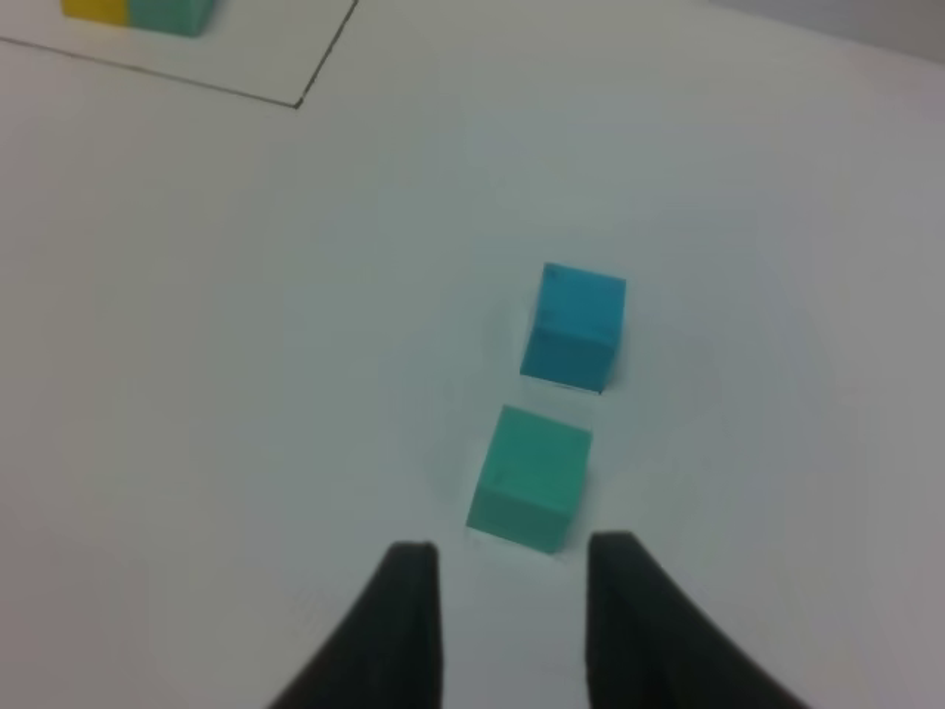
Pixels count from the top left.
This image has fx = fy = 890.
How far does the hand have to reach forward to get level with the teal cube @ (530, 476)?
21.4 centimeters
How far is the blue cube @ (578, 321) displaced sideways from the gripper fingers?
4.6 centimeters to the right
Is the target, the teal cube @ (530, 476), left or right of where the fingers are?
right
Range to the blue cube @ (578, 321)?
40.7 centimeters
